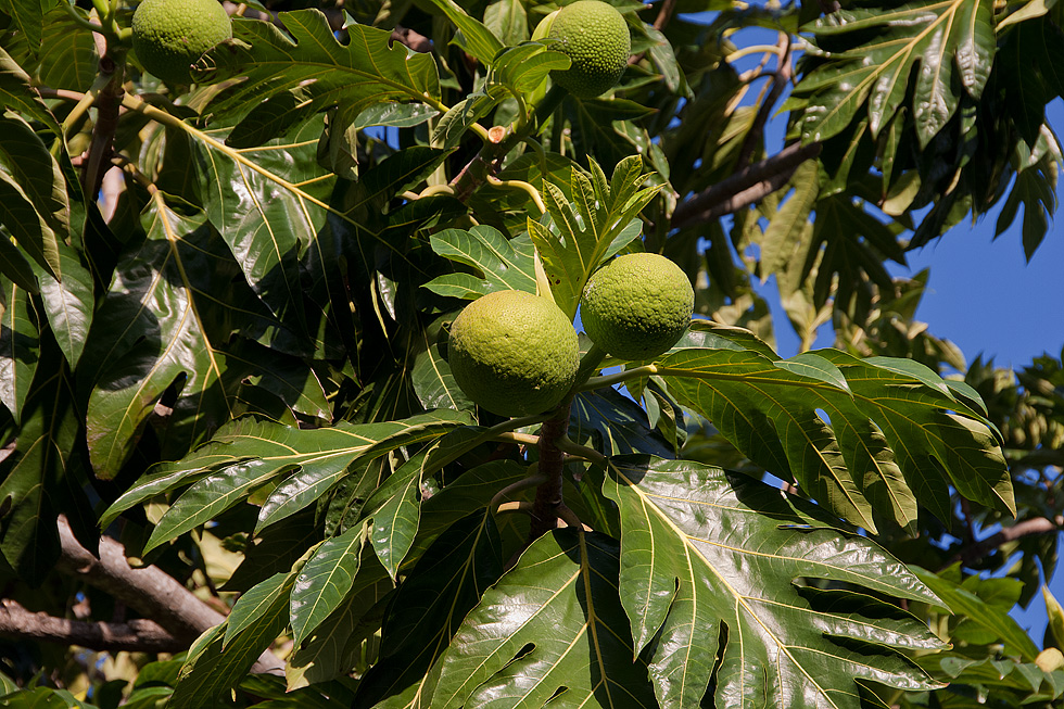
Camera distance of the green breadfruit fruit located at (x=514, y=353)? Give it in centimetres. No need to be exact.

I'd say 134 cm.

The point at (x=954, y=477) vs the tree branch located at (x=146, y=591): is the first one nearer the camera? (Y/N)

Y.

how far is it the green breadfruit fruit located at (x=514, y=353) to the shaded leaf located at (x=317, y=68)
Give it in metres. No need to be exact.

Looks like 0.63 m.

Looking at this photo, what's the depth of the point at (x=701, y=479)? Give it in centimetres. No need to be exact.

I'd estimate 158 cm.

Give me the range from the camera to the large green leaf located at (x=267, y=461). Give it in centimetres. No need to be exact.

Depth: 153 cm.

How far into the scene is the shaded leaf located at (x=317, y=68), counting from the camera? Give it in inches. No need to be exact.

71 in or so.

